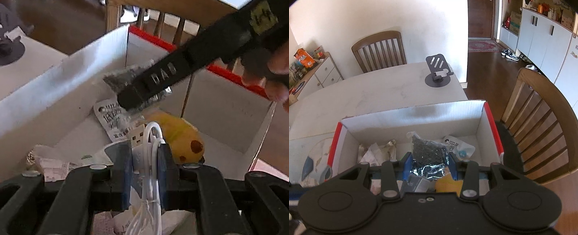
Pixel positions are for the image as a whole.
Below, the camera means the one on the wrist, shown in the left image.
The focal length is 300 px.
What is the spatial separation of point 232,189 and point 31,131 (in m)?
0.263

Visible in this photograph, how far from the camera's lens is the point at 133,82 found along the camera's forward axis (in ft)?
0.662

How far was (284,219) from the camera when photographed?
0.067 metres

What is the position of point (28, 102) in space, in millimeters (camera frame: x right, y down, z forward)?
(-114, -13, 286)

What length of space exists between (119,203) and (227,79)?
26.7cm

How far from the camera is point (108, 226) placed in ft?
0.746

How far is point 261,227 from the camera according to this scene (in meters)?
0.077

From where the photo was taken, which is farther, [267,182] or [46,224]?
[267,182]

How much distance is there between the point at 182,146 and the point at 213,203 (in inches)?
8.83

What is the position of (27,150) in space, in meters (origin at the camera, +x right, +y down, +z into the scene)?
(-0.127, 0.038, 0.318)

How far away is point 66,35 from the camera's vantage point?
1888mm

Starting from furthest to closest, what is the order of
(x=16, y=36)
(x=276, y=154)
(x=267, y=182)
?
(x=276, y=154) → (x=16, y=36) → (x=267, y=182)

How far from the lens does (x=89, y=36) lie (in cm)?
191.0

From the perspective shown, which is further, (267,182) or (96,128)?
(96,128)

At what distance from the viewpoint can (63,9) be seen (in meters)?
2.131

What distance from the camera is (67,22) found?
6.583 ft

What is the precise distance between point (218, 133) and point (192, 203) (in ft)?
0.994

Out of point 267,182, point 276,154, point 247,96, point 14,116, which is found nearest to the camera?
point 267,182

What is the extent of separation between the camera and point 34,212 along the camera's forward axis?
0.083m

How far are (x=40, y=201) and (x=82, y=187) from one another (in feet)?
0.048

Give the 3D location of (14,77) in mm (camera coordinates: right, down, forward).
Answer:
(-202, -58, 439)

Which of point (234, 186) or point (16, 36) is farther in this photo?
point (16, 36)

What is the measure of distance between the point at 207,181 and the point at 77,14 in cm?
220.1
